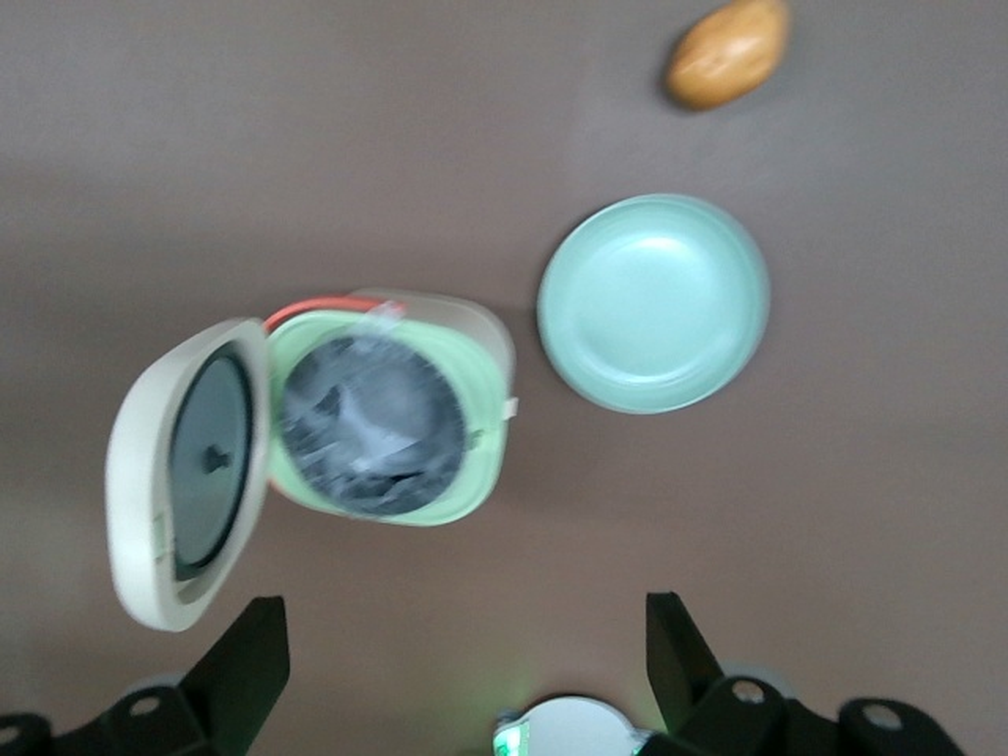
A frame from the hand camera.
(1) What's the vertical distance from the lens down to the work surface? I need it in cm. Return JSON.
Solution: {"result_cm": 57.8}
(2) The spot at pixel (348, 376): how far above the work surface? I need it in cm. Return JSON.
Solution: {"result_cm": 18.2}
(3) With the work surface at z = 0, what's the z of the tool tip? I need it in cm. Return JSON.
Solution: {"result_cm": 44.6}
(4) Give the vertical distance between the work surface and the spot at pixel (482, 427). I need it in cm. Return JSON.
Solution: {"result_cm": 17.9}
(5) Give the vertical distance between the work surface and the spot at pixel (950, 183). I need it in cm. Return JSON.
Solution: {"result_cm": 0.0}
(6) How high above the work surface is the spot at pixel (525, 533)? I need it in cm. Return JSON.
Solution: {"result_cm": 0.0}
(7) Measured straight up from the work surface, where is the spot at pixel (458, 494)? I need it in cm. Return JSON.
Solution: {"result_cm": 18.1}
